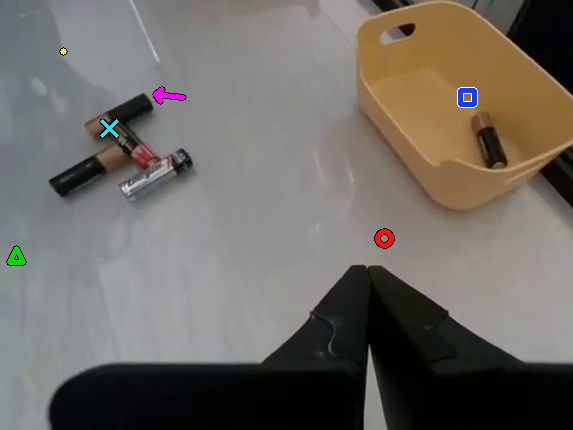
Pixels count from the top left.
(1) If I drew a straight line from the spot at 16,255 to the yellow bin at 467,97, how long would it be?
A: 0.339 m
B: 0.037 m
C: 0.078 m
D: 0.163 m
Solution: A
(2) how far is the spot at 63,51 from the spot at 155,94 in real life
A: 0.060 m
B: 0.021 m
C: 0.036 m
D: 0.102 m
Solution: D
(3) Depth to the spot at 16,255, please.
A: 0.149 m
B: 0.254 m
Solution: B
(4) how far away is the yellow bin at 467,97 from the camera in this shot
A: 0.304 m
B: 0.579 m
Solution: A
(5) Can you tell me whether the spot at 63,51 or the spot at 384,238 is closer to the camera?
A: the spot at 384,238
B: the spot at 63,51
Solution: A
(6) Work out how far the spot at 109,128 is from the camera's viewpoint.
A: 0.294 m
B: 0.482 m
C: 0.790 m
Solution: A
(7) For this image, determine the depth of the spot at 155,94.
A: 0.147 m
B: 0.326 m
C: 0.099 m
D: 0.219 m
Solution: B
